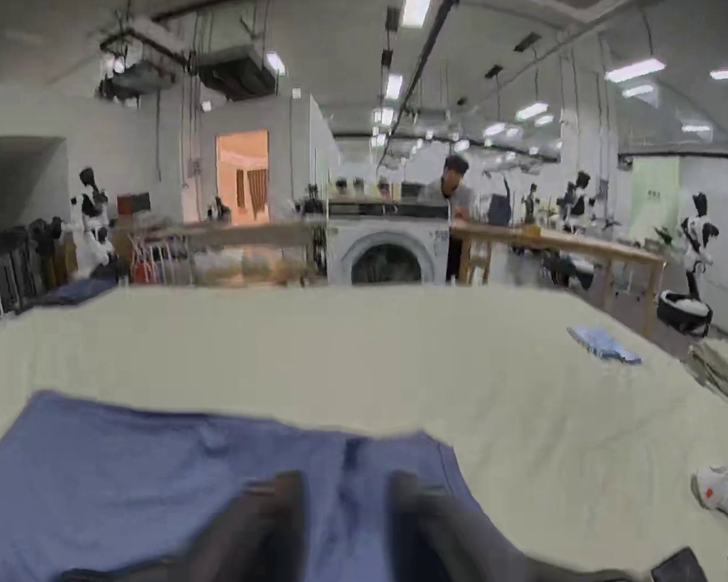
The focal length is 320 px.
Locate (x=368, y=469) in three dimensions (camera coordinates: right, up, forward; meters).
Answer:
(0.006, -0.184, 0.294)

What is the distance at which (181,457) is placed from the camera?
286 mm

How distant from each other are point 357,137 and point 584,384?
26.709ft

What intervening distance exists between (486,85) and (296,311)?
9.55 meters

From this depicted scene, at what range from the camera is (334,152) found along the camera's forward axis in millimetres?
7551

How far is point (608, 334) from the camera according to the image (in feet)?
2.18

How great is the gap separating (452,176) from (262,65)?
4.70 m

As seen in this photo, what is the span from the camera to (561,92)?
16.861 ft

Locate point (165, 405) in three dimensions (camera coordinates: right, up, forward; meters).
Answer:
(-0.289, -0.160, 0.380)

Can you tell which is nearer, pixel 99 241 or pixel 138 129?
pixel 99 241

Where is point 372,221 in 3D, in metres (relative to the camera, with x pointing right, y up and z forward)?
(0.039, 0.326, 1.469)

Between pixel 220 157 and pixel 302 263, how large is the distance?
5188 millimetres

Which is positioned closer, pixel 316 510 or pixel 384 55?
pixel 316 510

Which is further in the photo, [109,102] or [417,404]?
[109,102]

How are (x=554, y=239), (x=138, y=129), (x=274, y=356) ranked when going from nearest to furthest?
(x=274, y=356), (x=554, y=239), (x=138, y=129)

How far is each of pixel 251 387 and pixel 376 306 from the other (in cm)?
44.1

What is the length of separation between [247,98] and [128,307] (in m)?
6.32

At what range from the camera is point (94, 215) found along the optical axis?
279.7 centimetres

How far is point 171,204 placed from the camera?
5.25 m

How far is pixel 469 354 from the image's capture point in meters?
0.57

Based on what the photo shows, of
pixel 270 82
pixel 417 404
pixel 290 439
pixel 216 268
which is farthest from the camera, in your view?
pixel 270 82

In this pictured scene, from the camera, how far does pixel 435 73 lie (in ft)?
23.64

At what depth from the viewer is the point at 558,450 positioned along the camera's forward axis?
1.044 feet
